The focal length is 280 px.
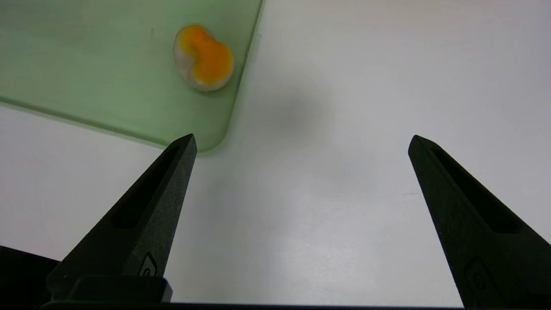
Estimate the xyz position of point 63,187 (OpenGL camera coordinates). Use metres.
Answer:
(-0.223, -0.031, -0.288)

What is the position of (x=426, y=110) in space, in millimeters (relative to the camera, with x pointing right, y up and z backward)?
(156, 49, -291)

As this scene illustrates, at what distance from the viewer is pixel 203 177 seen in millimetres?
289

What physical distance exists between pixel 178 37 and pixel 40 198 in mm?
221

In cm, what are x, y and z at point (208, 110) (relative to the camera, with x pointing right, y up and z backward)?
(-7.2, 4.8, -28.8)

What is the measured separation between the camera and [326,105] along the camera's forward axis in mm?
291

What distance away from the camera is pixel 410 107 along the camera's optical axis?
0.291 metres

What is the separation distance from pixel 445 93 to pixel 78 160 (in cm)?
38.9

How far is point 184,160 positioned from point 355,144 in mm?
219

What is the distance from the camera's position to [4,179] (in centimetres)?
28.8

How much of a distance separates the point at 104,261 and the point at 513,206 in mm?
366

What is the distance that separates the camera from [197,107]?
28.8 cm

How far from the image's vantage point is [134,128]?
287mm

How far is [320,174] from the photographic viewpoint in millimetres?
289

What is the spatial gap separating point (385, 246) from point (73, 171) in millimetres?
333

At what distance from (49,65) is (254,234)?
276 millimetres

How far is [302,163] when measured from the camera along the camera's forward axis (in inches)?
11.39

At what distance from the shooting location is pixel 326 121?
11.42 inches
